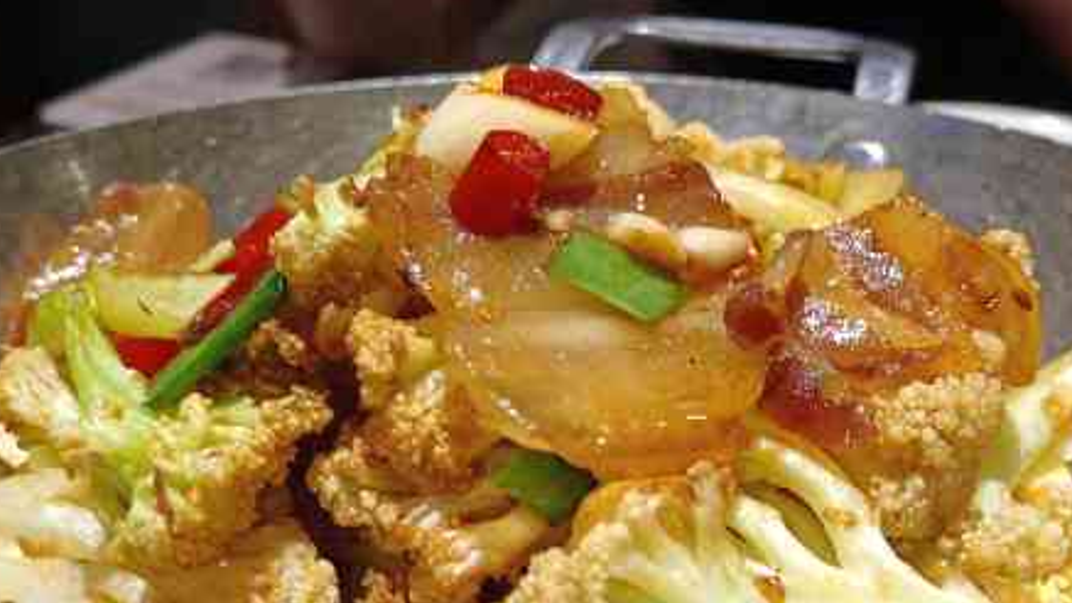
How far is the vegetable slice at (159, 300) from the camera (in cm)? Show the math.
Edges: (87, 281), (229, 286)
Actual span ~ 2.7 cm
Span in pixels = sqrt((229 - 87)**2 + (286 - 281)**2) = 142 px
Focal length ~ 1290 px
Distance = focal length * actual span / span in pixels = 1290 * 2.7 / 142 = 24.5 cm
